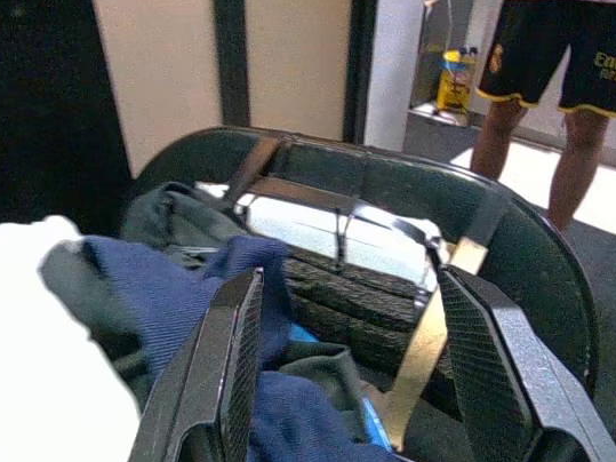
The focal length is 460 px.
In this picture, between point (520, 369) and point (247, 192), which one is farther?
point (247, 192)

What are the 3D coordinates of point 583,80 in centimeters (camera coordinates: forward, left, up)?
(93.8, -56.1, 30.6)

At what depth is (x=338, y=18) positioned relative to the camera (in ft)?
3.000

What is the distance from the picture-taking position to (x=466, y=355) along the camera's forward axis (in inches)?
3.71

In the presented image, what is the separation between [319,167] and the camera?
37.1cm

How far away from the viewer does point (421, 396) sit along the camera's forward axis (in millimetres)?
262

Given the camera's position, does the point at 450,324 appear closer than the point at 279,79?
Yes

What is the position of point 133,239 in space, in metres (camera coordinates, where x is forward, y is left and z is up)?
(0.292, 0.111, -0.005)

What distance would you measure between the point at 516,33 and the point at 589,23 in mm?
129

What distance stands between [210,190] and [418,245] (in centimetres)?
15.4

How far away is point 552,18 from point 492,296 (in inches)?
40.44

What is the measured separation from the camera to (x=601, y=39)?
0.893 meters

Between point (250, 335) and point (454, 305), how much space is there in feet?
0.148

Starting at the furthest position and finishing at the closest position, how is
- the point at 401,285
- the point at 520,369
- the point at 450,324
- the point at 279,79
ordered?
1. the point at 279,79
2. the point at 401,285
3. the point at 450,324
4. the point at 520,369

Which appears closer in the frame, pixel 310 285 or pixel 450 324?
pixel 450 324

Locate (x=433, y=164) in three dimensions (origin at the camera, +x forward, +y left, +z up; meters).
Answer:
(0.340, -0.092, 0.049)

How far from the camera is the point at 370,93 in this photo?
1.004 m

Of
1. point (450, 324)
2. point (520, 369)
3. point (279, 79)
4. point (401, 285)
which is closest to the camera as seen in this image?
point (520, 369)

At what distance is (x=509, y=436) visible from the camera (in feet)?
0.245

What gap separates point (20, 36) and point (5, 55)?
0.018 meters

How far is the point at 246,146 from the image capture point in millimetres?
391

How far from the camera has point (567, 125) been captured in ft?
3.301

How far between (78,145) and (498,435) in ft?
1.340
